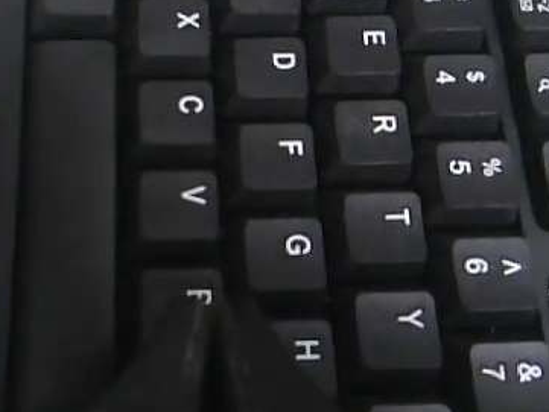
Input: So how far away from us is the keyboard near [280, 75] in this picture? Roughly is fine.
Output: The keyboard near [280, 75] sits about 15 cm away.
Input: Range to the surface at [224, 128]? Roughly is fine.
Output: Close to 15 cm.
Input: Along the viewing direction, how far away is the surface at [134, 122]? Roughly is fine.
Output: About 14 cm.
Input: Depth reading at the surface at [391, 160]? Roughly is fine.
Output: Depth: 15 cm.
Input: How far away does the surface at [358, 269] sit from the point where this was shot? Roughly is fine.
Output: Its depth is about 14 cm.
